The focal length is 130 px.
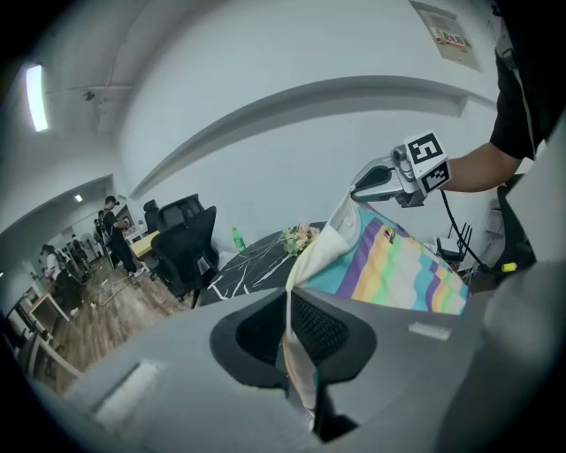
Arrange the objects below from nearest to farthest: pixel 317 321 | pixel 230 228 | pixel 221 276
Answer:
pixel 317 321 < pixel 221 276 < pixel 230 228

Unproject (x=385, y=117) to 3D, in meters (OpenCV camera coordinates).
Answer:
(0.607, -0.642, 0.572)

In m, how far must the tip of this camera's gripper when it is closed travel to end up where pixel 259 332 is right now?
0.050

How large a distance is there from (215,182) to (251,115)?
676 millimetres

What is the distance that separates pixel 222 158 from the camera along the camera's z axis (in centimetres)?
103.0

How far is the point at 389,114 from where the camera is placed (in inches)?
21.80

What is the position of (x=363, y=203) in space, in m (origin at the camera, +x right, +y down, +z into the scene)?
(0.161, -0.039, 0.255)

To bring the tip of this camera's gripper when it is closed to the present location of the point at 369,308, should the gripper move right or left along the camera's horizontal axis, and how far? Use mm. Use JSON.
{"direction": "right", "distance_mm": 39}

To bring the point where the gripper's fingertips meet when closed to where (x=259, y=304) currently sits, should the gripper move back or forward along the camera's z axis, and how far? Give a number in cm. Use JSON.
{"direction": "back", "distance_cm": 3.2}

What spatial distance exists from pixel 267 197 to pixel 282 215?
0.186m

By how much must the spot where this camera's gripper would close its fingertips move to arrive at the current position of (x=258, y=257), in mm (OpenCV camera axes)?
(-118, 89, 427)

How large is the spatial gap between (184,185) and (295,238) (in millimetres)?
1548

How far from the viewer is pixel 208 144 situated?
100.9 centimetres

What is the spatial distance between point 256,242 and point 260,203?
52.0cm

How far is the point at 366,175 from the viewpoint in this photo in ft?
0.824

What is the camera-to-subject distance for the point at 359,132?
26.34 inches

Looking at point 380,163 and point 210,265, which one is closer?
point 380,163

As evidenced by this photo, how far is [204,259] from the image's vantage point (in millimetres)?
972

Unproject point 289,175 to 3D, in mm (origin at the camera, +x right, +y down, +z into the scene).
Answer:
(31, -335, 925)

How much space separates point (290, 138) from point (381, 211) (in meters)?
0.793

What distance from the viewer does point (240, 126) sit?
86.7 cm

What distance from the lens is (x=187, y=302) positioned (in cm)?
115.7

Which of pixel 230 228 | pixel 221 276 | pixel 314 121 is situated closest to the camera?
pixel 221 276

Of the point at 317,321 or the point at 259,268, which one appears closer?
the point at 317,321

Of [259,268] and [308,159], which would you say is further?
[308,159]

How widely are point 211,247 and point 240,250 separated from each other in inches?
15.40

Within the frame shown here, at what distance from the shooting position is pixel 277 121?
2.589 feet
